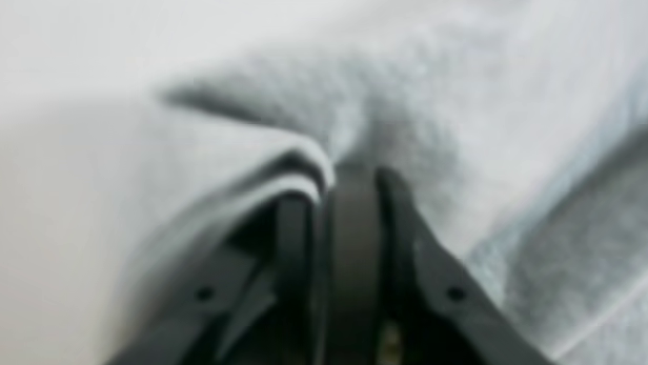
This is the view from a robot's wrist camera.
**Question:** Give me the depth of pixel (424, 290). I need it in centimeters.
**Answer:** 8.6

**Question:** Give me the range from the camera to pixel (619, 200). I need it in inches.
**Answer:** 6.2

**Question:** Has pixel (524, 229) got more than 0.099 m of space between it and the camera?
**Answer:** yes

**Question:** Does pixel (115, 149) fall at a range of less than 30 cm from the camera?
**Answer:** yes

